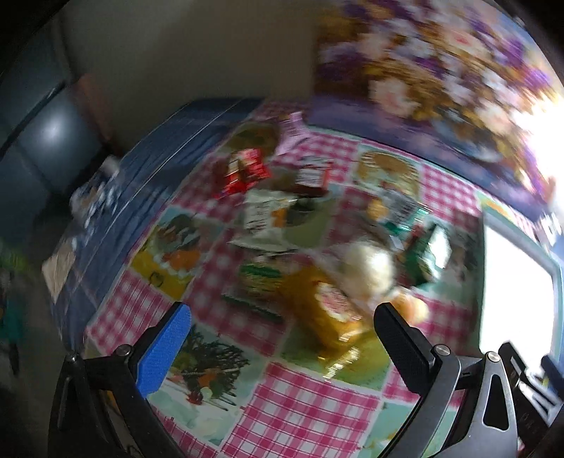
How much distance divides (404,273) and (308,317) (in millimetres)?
130

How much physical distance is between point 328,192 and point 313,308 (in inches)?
7.10

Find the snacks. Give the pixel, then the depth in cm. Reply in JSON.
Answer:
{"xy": [323, 302], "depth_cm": 18.1}

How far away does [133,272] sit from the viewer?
0.266 m

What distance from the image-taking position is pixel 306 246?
26.3cm

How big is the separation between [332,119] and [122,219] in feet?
1.422

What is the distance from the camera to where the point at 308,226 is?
0.909ft

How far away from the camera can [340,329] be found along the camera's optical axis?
0.171 metres

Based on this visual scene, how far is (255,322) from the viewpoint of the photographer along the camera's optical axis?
223 mm

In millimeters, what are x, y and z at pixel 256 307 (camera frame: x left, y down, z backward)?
(27, 73, -232)

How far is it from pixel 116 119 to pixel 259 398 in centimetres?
146.3

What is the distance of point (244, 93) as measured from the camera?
1.610 ft

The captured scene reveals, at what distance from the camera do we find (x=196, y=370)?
198 millimetres

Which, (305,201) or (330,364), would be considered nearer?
(330,364)

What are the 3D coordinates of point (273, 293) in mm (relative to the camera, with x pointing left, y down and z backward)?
(8, 55, -226)

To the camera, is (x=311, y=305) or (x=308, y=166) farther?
(x=308, y=166)

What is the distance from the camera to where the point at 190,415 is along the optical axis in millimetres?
168

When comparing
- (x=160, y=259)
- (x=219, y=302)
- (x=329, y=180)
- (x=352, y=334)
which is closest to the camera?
(x=352, y=334)
